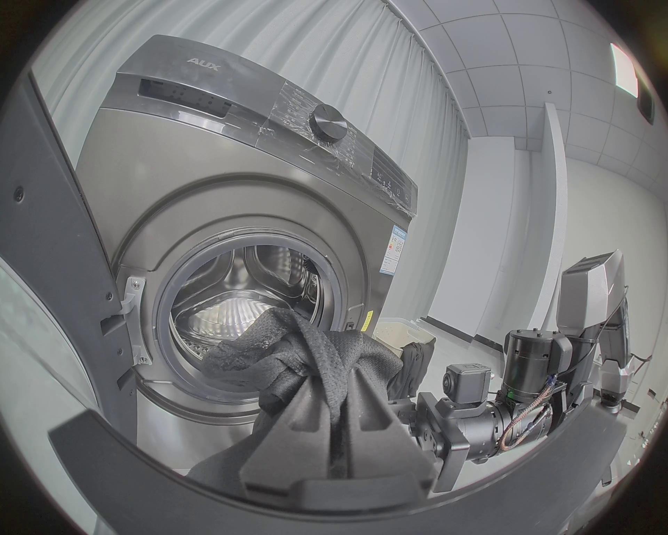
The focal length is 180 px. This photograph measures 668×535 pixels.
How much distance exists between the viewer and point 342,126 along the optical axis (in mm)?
231

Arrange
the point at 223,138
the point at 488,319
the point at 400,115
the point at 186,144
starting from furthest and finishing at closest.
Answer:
the point at 488,319
the point at 400,115
the point at 223,138
the point at 186,144

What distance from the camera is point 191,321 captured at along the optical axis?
1.435 feet

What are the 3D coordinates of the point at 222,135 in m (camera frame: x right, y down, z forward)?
(-0.129, -0.152, 0.160)

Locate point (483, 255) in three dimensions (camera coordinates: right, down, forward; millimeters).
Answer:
(1927, -149, 1925)

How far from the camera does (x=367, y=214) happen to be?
33.0cm

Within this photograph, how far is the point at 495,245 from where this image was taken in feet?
6.02

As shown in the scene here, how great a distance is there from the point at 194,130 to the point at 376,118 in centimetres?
117.4

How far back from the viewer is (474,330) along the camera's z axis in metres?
1.88

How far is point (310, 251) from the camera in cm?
28.4

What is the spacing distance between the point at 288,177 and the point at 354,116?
37.73 inches

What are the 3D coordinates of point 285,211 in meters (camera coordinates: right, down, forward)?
(-0.069, -0.079, 0.249)

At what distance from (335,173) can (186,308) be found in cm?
52.8

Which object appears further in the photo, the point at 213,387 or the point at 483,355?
the point at 483,355

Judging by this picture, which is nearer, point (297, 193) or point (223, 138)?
point (223, 138)

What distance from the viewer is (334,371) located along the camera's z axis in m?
0.07

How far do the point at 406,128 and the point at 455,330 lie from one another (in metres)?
2.34

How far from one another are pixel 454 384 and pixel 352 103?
122.4cm

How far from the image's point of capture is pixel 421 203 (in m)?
1.44

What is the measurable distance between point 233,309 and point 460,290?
98.97 inches

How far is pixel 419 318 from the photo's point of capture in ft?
7.11

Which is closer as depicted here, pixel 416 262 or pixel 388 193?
pixel 388 193

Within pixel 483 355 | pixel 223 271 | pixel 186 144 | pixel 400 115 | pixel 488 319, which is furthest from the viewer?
pixel 488 319
